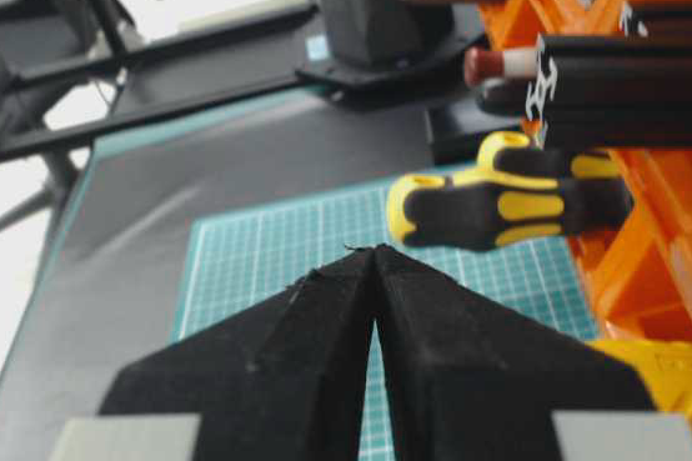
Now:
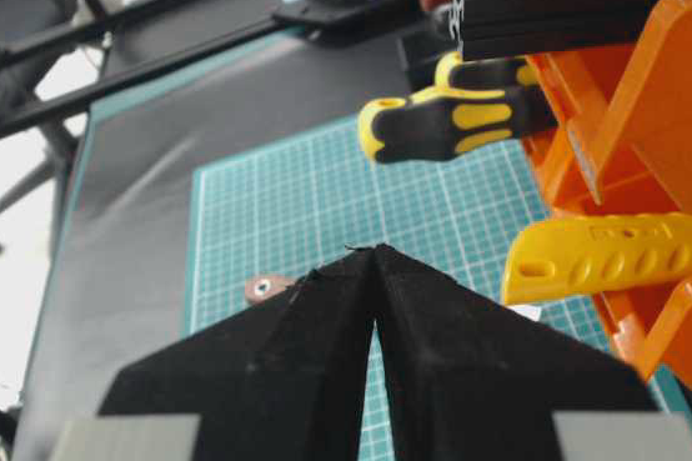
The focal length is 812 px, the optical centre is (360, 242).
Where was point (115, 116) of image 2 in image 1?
[119, 156]
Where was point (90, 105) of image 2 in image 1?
[95, 141]
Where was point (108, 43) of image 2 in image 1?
[122, 80]
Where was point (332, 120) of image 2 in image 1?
[347, 186]
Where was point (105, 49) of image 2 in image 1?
[119, 86]
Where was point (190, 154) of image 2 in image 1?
[192, 203]
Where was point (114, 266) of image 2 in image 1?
[95, 315]
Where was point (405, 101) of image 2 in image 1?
[444, 181]
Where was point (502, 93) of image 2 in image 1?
[555, 183]
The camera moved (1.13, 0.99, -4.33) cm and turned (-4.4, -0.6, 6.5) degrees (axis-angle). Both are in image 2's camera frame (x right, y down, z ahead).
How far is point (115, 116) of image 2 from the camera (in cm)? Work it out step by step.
Same point in image 1: (119, 156)
Lens distortion: small
With the camera's turn undone = (119, 156) rotated by (4.4, 0.6, -6.5) degrees = (114, 121)
Disparity in y = 121 - 116 = 5 px, too small to triangulate
Depth ≈ 79.6 cm
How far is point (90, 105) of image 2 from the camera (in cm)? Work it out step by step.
Same point in image 1: (95, 141)
Lens distortion: small
With the camera's turn undone = (95, 141) rotated by (4.4, 0.6, -6.5) degrees = (88, 108)
Disparity in y = 108 - 105 = 3 px, too small to triangulate
Depth ≈ 83.9 cm
